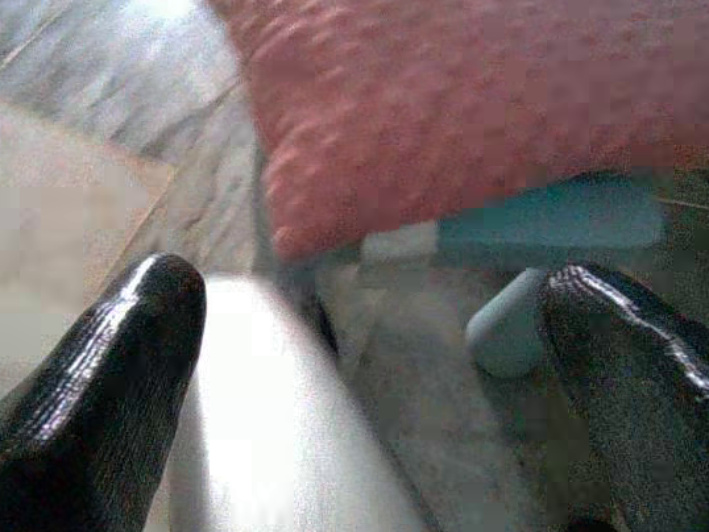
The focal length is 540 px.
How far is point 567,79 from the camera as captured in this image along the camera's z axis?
0.331 metres

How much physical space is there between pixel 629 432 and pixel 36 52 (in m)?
0.970

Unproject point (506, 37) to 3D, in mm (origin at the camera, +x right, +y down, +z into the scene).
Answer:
(95, -143, 333)

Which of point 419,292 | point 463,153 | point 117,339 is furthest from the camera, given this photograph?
point 419,292

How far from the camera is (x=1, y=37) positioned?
81.4cm

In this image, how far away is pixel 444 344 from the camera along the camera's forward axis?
2.193 ft

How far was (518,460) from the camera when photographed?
62.0 centimetres

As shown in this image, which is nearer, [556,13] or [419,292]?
[556,13]

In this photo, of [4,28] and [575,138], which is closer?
[575,138]

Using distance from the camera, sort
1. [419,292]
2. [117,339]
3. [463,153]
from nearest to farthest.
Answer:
[117,339] < [463,153] < [419,292]

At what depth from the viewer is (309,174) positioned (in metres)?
0.321

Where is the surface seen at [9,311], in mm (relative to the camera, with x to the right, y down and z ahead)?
(-415, 55, 636)

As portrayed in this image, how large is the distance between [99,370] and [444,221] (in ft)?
1.059

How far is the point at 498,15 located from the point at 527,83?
0.051 meters

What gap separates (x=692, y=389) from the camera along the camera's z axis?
0.222 feet

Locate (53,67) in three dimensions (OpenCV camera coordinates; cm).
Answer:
(-46.1, -30.3, 79.8)

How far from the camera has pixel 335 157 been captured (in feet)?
1.051

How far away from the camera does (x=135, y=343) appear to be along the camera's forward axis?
0.230 feet

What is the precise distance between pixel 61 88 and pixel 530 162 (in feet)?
2.415

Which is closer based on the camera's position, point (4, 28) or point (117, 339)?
point (117, 339)

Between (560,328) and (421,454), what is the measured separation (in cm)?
55.1

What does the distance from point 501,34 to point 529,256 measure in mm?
151

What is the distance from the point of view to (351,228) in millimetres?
319
